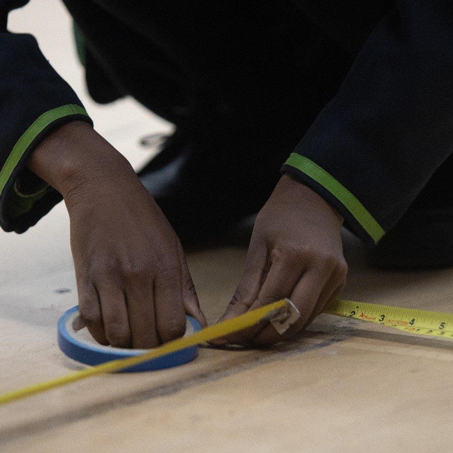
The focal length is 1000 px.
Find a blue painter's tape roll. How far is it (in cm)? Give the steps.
Position in the image: (103, 354)
Edge pixels: (59, 337), (195, 357)
Size in pixels = sqrt((195 - 59)^2 + (357 - 337)^2) = 137 px
True size ≈ 9.8 cm
Distance from the camera = focal length * true size / size in pixels = 1000 * 9.8 / 137 = 71.5 cm
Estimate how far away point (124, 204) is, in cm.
73.6
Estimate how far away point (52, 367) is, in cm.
72.4
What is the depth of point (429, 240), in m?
0.922
